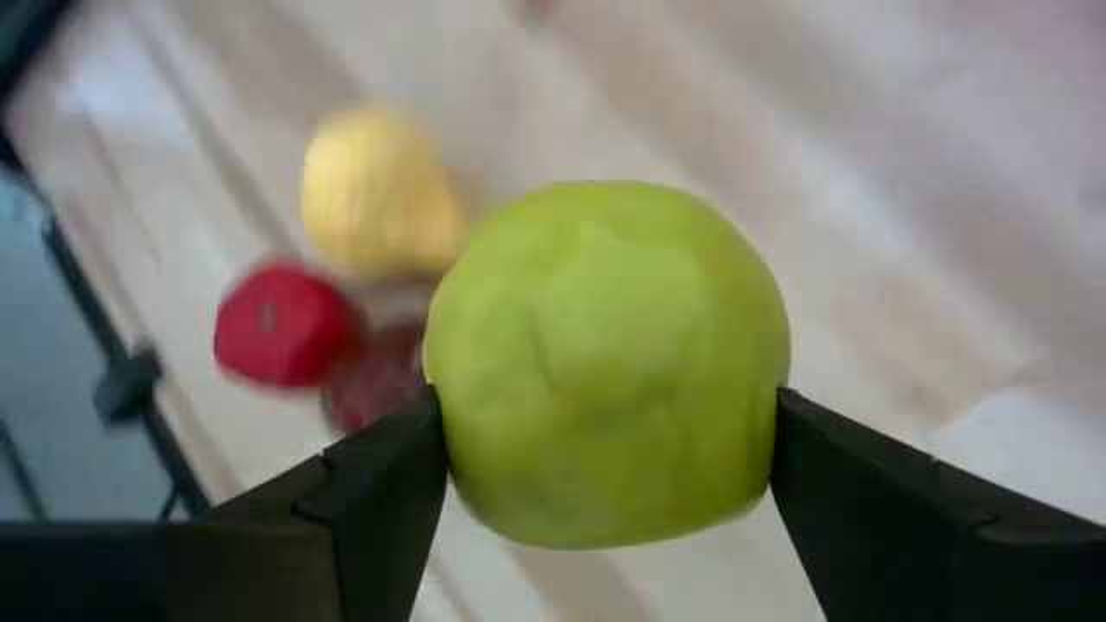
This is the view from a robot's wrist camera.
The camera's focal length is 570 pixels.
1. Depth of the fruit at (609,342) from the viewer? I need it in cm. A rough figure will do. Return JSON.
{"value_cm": 8}
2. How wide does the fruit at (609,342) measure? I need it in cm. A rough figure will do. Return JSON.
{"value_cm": 6}
